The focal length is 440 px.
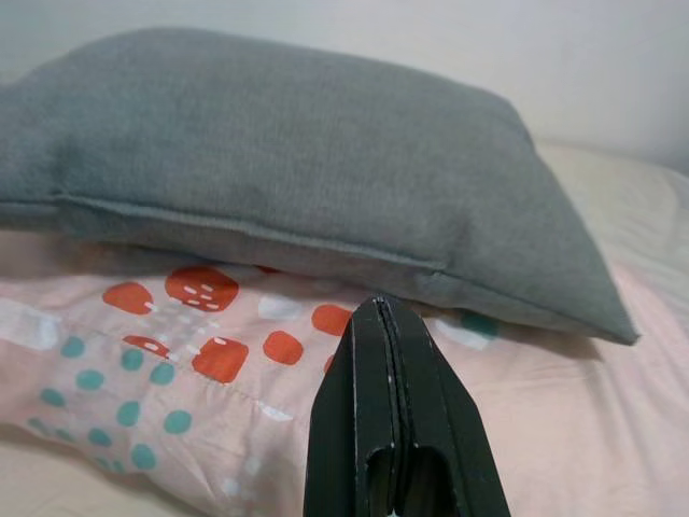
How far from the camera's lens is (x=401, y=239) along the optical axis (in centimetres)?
22.6

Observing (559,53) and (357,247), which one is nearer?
(357,247)

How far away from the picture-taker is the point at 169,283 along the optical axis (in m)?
0.27

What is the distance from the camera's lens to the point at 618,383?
10.10 inches

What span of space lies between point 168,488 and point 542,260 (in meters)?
0.22

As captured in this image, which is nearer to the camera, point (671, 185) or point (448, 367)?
point (448, 367)

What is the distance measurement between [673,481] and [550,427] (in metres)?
0.06

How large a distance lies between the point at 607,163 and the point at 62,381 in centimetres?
98.2

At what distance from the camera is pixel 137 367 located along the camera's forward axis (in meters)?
0.24

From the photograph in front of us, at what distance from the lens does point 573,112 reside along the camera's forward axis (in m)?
0.89

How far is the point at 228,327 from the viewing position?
255mm

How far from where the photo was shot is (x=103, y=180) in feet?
0.72

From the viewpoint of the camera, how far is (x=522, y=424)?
22.6 centimetres

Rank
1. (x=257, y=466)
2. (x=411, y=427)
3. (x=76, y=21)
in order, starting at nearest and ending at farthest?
(x=411, y=427), (x=257, y=466), (x=76, y=21)

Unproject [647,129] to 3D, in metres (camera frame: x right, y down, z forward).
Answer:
(0.626, -0.255, 0.908)

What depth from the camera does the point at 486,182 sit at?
25.0cm

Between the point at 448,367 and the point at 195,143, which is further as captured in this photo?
the point at 195,143

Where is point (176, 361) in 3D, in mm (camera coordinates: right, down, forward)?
(-92, 59, 241)

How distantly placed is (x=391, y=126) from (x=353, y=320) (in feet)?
0.64

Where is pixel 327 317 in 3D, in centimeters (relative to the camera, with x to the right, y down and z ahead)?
(-0.9, 3.8, 26.2)

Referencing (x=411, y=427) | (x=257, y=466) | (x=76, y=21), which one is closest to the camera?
(x=411, y=427)

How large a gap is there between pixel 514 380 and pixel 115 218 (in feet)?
0.76

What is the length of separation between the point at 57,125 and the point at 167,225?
0.239 feet
